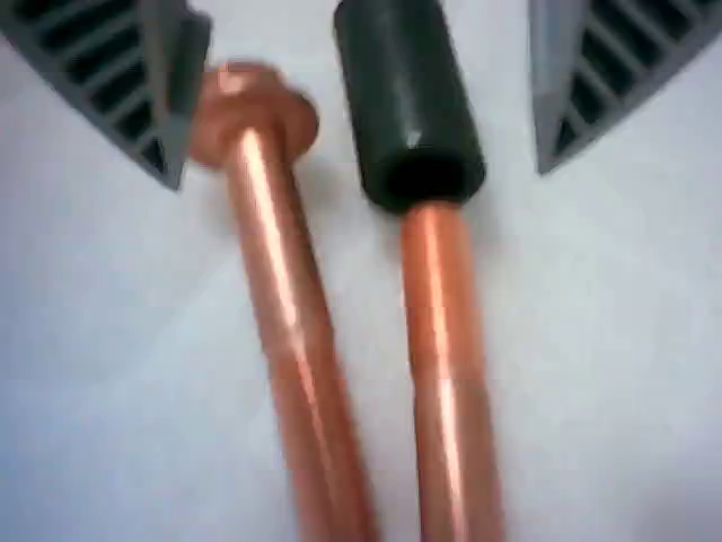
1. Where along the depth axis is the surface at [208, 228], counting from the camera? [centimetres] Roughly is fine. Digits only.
17
